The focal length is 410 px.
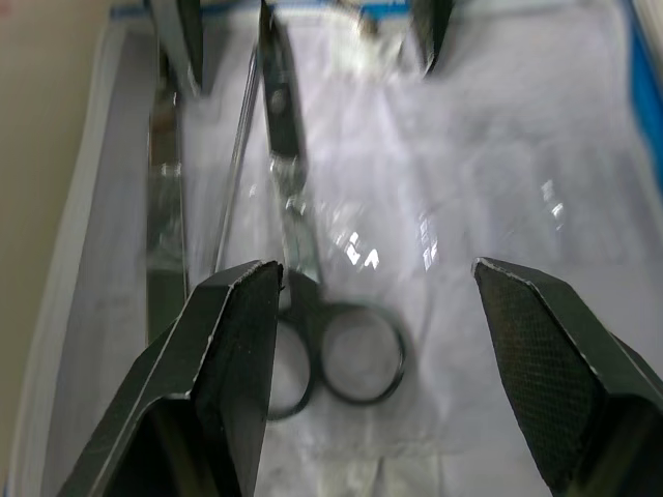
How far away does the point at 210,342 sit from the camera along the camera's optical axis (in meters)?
0.062

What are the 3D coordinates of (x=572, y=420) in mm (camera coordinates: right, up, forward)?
(37, -27, 62)

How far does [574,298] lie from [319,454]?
2.68 inches

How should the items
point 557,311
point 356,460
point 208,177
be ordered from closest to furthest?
point 557,311 < point 356,460 < point 208,177

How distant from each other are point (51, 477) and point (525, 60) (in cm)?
18.0

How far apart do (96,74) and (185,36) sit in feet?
0.145

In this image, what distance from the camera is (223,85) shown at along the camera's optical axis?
0.131m

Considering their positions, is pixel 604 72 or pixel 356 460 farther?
pixel 604 72

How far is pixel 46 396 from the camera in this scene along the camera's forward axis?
4.24 inches

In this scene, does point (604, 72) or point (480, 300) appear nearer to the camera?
point (480, 300)

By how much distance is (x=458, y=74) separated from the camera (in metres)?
0.129

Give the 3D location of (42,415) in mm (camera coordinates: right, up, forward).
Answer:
(-76, -45, 106)

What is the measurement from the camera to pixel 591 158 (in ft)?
0.390

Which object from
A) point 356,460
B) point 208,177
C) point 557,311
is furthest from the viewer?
point 208,177

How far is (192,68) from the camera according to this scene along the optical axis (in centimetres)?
12.7

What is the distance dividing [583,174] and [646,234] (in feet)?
0.077

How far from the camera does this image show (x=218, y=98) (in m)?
0.129

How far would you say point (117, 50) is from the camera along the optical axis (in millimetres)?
139

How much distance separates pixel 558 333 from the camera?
6.5cm

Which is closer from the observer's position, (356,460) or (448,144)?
(356,460)

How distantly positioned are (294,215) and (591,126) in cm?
9.4

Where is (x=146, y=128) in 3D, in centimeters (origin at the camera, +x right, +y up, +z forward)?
(-5.8, 3.7, 12.8)

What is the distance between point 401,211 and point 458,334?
1.45 inches
